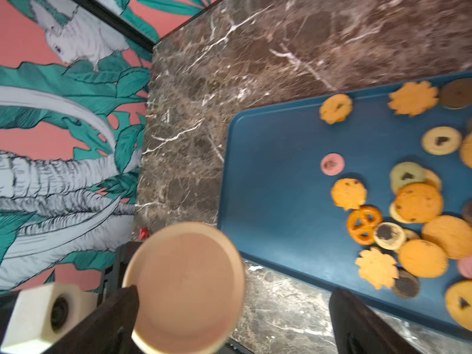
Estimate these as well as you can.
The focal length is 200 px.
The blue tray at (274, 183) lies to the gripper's right.
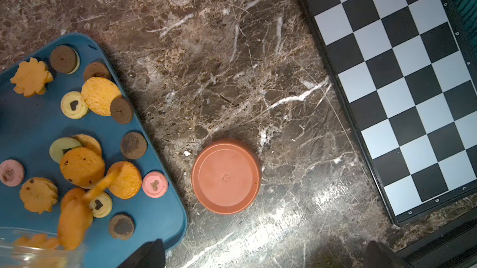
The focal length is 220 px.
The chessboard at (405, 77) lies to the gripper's right.
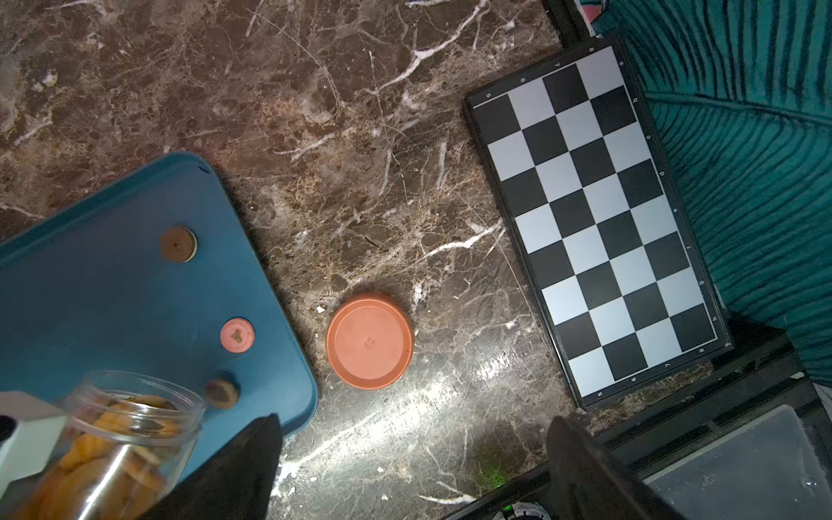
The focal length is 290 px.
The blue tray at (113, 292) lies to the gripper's left.
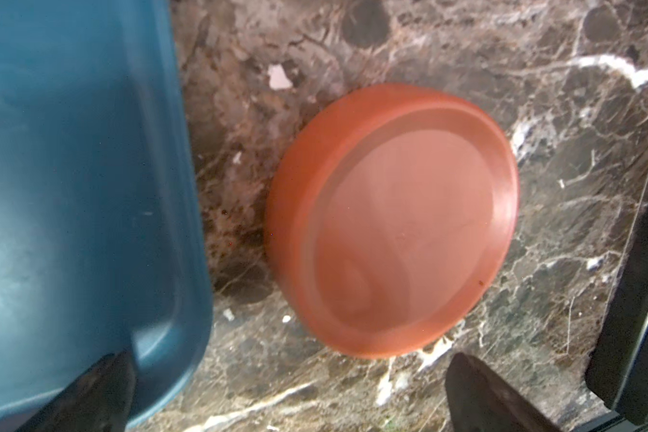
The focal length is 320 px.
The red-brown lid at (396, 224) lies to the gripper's right.
